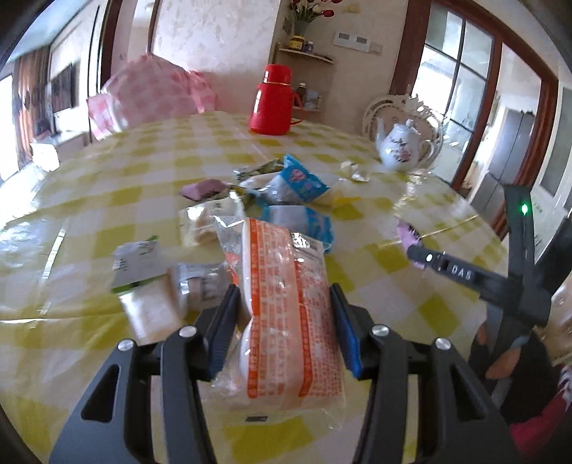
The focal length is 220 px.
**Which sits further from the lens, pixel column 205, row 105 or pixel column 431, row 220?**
pixel column 205, row 105

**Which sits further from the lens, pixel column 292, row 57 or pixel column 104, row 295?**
pixel column 292, row 57

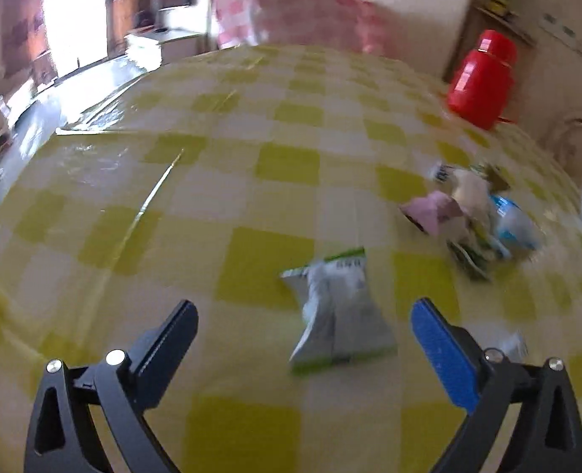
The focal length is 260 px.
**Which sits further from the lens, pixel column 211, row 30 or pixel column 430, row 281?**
pixel column 211, row 30

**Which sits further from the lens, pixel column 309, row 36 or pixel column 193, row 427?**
pixel column 309, row 36

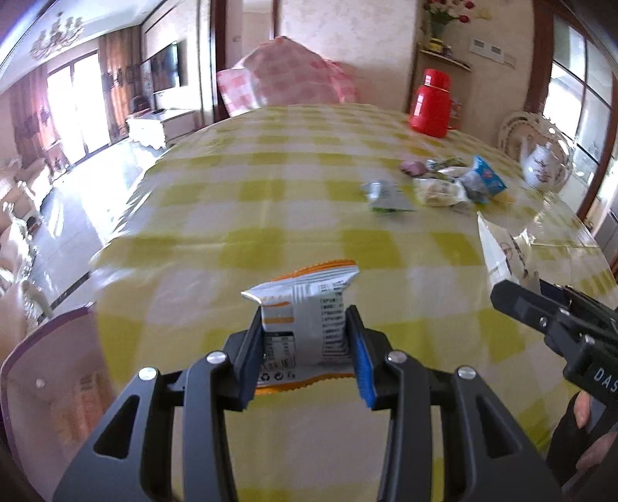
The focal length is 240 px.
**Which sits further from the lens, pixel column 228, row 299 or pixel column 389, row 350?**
pixel column 228, row 299

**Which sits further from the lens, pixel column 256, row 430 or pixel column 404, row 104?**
pixel column 404, row 104

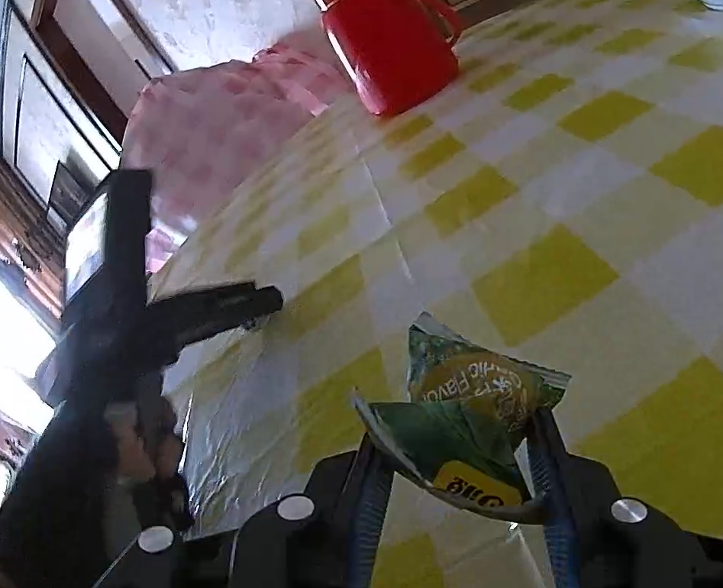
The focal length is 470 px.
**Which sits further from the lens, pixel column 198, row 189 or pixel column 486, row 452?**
pixel column 198, row 189

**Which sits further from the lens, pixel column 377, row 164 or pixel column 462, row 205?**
pixel column 377, row 164

